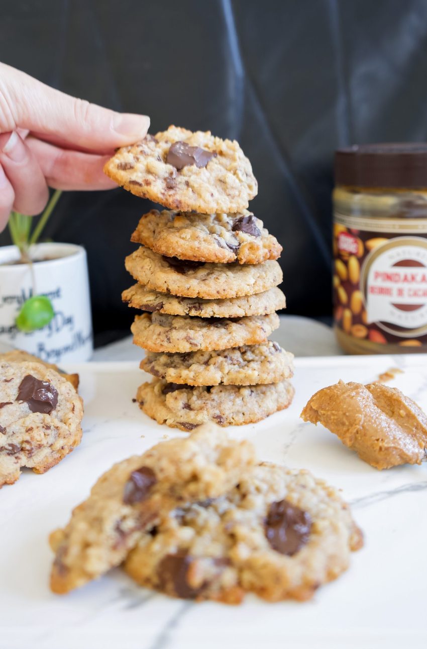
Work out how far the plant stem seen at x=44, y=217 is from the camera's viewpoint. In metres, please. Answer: 0.577 m
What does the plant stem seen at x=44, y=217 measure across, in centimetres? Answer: 0.4 cm
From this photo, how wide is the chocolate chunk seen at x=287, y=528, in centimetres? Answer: 1.6 cm
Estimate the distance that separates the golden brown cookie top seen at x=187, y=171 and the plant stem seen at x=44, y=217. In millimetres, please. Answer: 197 mm
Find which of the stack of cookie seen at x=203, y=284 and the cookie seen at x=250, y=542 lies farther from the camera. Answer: The stack of cookie
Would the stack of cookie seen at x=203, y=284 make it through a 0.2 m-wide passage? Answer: Yes
